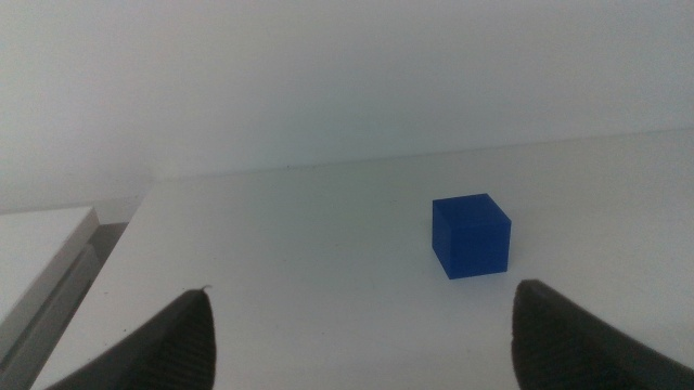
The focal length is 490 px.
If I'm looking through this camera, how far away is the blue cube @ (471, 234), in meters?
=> I'd say 0.39 meters.
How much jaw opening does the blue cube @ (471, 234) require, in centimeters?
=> The blue cube @ (471, 234): about 7 centimeters.
